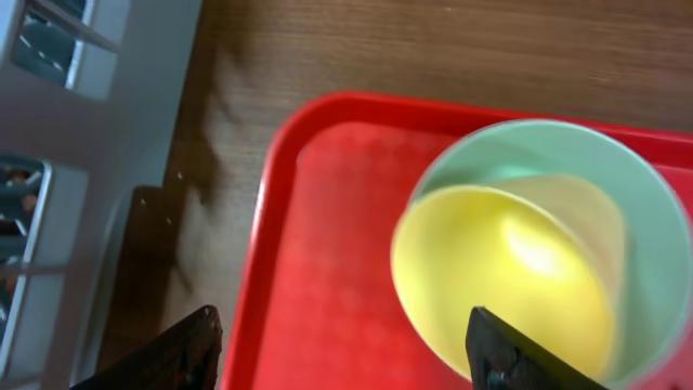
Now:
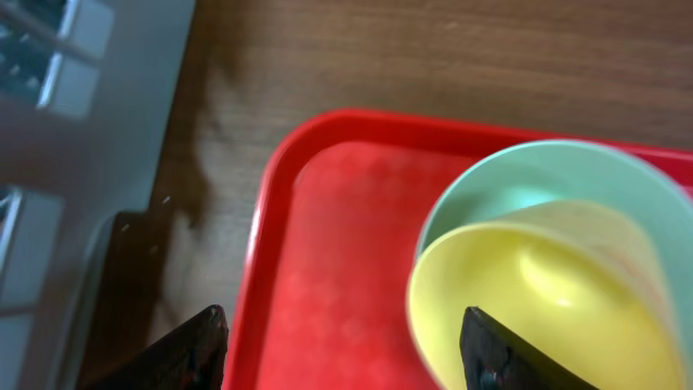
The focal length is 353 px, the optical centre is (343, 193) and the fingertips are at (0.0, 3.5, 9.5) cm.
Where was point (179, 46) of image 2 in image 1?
[190, 31]
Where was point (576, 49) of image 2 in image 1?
[571, 32]
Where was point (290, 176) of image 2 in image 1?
[292, 155]
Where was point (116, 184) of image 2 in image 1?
[134, 160]
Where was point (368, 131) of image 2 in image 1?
[366, 112]
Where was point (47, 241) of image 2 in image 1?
[75, 211]
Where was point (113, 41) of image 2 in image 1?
[130, 30]
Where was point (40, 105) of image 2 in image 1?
[67, 87]
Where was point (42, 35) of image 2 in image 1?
[66, 23]
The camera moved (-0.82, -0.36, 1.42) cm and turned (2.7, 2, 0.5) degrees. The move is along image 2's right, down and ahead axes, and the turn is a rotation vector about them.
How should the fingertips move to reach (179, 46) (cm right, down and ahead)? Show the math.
Match in image 1: (190, 31)
Lens distortion: small
Without the rotation = (190, 31) rotated by (-2.7, -2, -0.5) degrees = (177, 50)
Disparity in y = 50 - 46 = 4 px, too small to triangulate
Depth by eye ≈ 22.1 cm
Right of the camera ≈ -10.4 cm
Down from the camera ≈ -9.4 cm
Offset = (right, down, depth) - fingertips = (-10.4, -9.4, 22.1) - (0.0, 3.5, 9.5) = (-10.4, -12.9, 12.6) cm
Between the fingers? no
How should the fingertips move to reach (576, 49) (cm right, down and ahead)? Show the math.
Match in image 1: (571, 32)
Lens distortion: small
Without the rotation = (571, 32) rotated by (-2.7, -2, -0.5) degrees = (548, 53)
Disparity in x = 548 - 576 = -28 px
Pixels from centre = 548 - 343 = 205 px
Depth = (focal length * move right - pixels from centre * move ahead) / disparity = (353 * (-0.82) - 205 * 1.42) / (-28) = (-289.46 - 291.1) / (-28) = -580.56 / (-28) = 20.7 cm
Right of the camera ≈ 13.9 cm
Down from the camera ≈ -8.6 cm
Offset = (right, down, depth) - fingertips = (13.9, -8.6, 20.7) - (0.0, 3.5, 9.5) = (13.9, -12.1, 11.2) cm
Between the fingers? no
